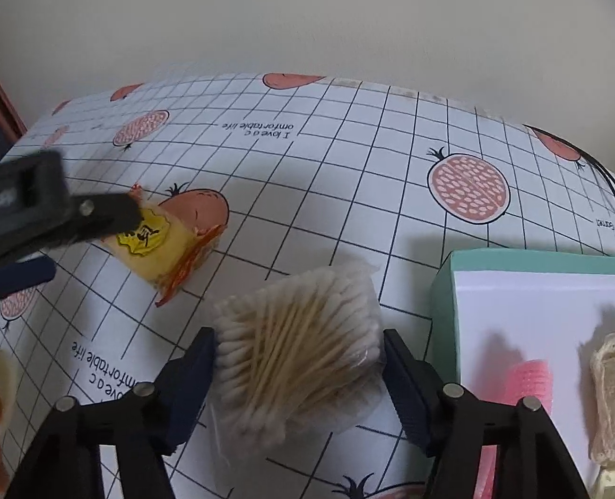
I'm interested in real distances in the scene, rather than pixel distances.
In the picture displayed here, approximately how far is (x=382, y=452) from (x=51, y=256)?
274mm

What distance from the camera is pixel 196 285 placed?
15.0cm

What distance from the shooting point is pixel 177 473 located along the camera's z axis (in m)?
0.095

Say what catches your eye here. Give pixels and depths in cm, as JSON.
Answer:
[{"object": "teal-rimmed white box", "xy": [526, 265], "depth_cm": 11.4}, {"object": "pink comb", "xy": [526, 385], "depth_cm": 8.3}]

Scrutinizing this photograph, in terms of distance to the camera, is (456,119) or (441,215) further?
(456,119)

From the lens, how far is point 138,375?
12.3cm

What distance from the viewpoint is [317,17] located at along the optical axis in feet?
0.767

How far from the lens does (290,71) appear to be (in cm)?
28.0

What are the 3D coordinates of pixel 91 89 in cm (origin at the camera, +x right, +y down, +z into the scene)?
(-42.1, -32.3, 39.0)

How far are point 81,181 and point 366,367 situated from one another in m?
0.305

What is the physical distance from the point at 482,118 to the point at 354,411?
0.263 meters

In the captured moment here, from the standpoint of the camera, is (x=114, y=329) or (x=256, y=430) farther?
(x=114, y=329)

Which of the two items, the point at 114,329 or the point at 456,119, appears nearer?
the point at 114,329

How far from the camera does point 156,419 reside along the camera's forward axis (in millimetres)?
61

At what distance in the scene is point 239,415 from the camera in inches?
3.85

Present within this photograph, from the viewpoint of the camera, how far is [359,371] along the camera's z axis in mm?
106

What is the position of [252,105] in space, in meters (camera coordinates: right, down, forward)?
(-0.051, -0.137, 0.248)

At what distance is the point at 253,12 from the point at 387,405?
0.381 metres
